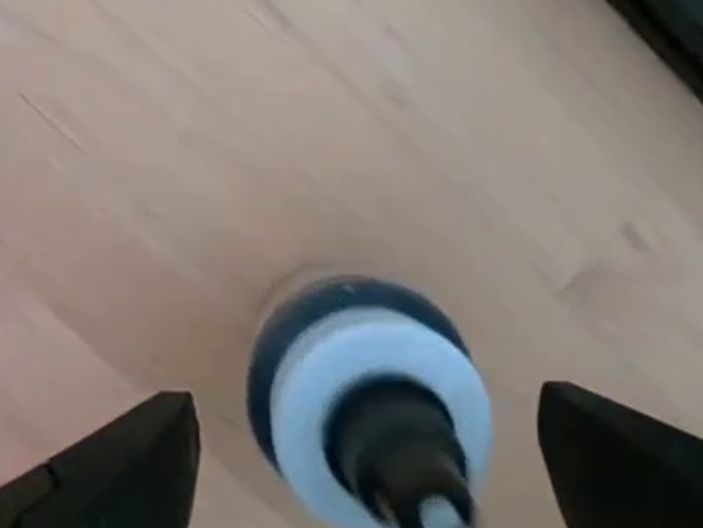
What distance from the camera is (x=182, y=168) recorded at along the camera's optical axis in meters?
0.16

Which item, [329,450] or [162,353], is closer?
[329,450]

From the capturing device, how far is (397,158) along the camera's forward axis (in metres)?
0.17

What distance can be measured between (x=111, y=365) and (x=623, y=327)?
0.14 meters

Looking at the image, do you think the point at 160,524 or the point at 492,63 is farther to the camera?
the point at 492,63

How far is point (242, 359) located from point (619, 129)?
0.377ft

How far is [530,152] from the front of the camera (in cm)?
17.3

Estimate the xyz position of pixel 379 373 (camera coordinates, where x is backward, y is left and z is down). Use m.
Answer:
(-0.077, -0.003, 0.013)

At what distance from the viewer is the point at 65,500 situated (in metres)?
0.06

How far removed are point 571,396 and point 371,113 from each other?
95mm

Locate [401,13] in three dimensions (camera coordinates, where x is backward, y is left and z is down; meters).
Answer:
(-0.169, -0.012, -0.064)

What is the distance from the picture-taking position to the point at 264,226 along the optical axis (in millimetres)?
166

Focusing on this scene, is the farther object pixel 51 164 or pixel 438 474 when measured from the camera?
pixel 51 164

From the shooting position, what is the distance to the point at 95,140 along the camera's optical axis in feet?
0.53

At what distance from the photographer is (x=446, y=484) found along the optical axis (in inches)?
2.50

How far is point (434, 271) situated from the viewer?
0.561ft

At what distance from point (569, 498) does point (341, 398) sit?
4.3 cm

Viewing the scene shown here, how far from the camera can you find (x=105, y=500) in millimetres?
64

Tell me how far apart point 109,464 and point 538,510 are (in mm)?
138

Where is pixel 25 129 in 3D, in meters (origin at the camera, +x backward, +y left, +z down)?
(-0.160, 0.082, -0.034)

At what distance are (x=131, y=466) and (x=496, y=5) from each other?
0.15 metres
